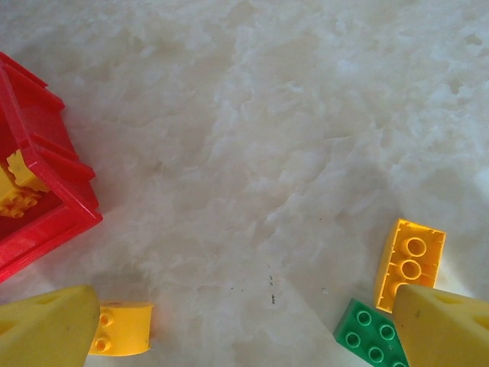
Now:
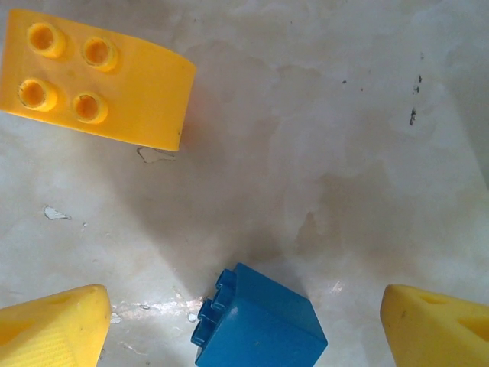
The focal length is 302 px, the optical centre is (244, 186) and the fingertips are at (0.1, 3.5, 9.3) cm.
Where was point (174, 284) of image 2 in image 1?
out of view
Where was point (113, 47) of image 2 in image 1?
[110, 315]
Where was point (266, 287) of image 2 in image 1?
out of view
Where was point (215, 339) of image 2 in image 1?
out of view
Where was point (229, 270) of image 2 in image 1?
out of view
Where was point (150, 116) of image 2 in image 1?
[130, 340]
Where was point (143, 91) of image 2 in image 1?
[125, 330]
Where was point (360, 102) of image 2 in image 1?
[243, 297]
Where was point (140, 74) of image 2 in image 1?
[123, 323]
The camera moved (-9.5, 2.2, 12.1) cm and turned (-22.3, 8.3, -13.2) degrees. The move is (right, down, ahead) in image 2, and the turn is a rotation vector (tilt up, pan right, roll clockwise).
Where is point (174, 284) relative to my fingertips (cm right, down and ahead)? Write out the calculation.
In image 1: out of view, so can't triangulate
Estimated depth ≈ 13.8 cm
Right of the camera = (x - centre x) · depth / focal length = (174 - 244) · 13.8 / 302 = -3.2 cm
Down from the camera = (y - centre y) · depth / focal length = (284 - 186) · 13.8 / 302 = 4.5 cm
From the fingertips = (right, down, depth) - fingertips = (-3.2, 4.5, 13.8) - (0.1, 3.5, 9.3) = (-3.3, 1.0, 4.5) cm
Between the fingers? no
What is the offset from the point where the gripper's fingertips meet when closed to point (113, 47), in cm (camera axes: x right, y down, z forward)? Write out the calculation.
In image 1: (110, 315)
Lens distortion: small
With the camera's turn undone = (110, 315) rotated by (22.3, -8.3, 13.2) degrees = (51, 158)
Parallax in y = 158 - 47 = 111 px
Pixels from centre = 158 - 186 = -28 px
Depth = (focal length · move down - pixels from centre · move ahead) / parallax = (302 · 2.2 - (-28) · 12.1) / 111 = (664.4 - (-338.8)) / 111 = 1003.2 / 111 = 9.0 cm
Right of the camera = (x - centre x) · depth / focal length = (113 - 244) · 9.0 / 302 = -3.9 cm
Down from the camera = (y - centre y) · depth / focal length = (47 - 186) · 9.0 / 302 = -4.1 cm
From the fingertips = (right, down, depth) - fingertips = (-3.9, -4.1, 9.0) - (0.1, 3.5, 9.3) = (-4.0, -7.6, -0.3) cm
Between the fingers? no
